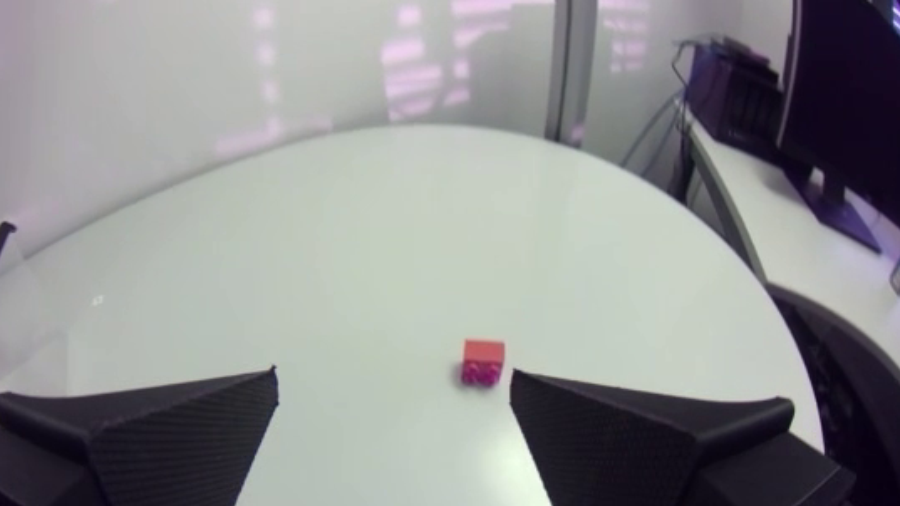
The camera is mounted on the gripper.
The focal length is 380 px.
* **required jaw opening for the lone red brick:** 0.03 m.
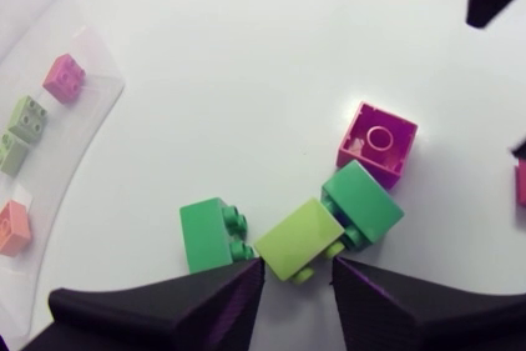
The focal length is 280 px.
* **required jaw opening for the lime brick:** 0.02 m.
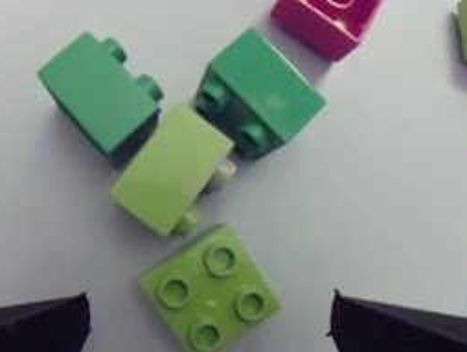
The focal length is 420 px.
* **required jaw opening for the tilted brick at (173, 170):** 0.02 m.
